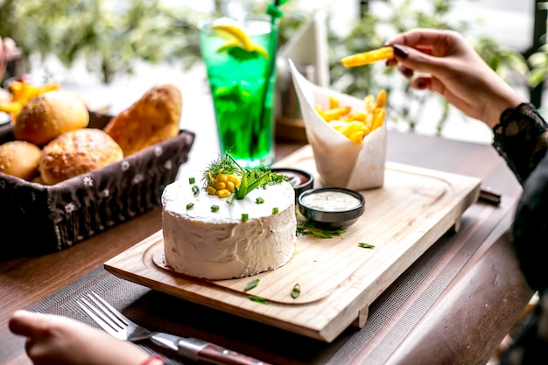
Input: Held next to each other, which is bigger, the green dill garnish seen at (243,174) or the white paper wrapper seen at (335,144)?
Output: the white paper wrapper
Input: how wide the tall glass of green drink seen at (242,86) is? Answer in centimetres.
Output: around 7 cm
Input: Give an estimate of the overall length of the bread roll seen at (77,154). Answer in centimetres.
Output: around 8 cm
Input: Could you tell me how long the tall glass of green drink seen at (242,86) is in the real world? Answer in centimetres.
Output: around 16 cm
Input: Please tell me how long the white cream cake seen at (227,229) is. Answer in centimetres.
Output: around 11 cm
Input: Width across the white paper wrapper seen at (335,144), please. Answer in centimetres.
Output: around 8 cm
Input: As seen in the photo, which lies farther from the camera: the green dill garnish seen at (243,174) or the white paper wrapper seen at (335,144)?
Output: the white paper wrapper
